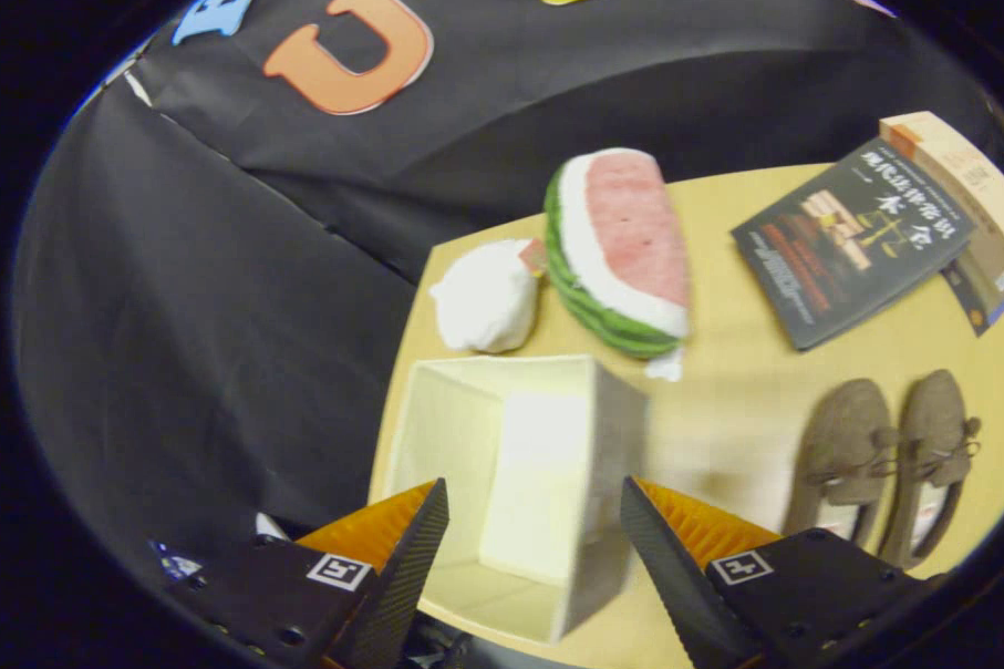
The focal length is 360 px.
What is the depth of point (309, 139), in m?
0.516
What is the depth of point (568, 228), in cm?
34.8
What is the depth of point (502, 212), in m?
0.699
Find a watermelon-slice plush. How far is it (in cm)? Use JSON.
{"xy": [618, 266], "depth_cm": 31.8}
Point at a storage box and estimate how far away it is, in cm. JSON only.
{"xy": [525, 426], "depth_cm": 41.5}
